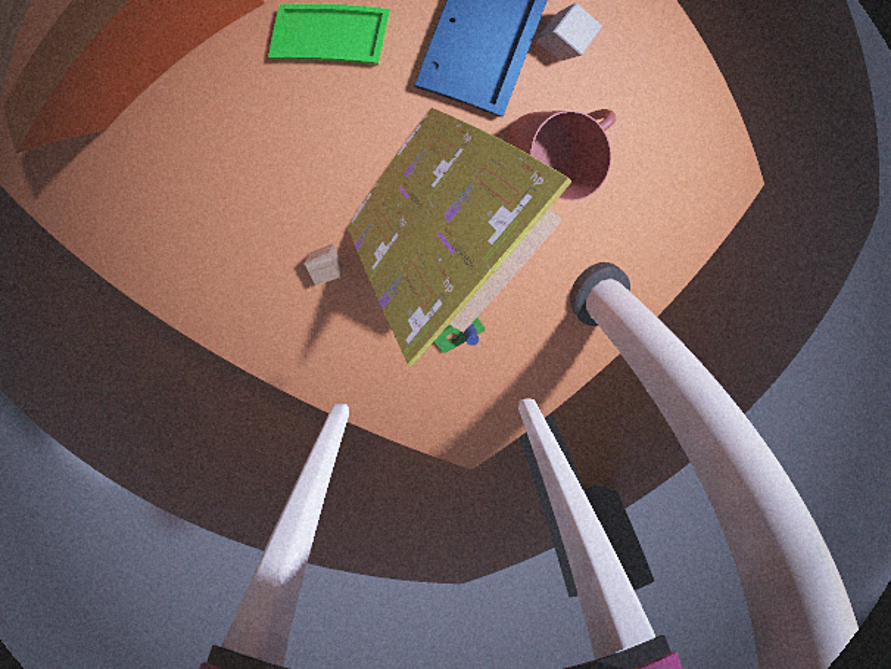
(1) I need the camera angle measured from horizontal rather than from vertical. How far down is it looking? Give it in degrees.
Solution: 53°.
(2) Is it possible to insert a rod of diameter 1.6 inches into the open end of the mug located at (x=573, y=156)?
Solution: Yes.
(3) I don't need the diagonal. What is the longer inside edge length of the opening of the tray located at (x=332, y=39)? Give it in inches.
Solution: 3.8 inches.
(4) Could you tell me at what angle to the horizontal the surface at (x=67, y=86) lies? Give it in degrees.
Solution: 89°.
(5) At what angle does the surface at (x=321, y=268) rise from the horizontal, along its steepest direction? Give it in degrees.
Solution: 0°.
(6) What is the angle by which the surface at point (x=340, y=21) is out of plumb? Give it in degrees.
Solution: 90°.
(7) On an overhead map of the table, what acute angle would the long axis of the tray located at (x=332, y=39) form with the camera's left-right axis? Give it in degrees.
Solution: 13°.
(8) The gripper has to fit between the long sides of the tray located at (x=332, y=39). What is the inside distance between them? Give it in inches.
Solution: 1.9 inches.
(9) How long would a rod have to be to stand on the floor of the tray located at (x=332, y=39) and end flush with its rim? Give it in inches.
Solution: 0.3 inches.
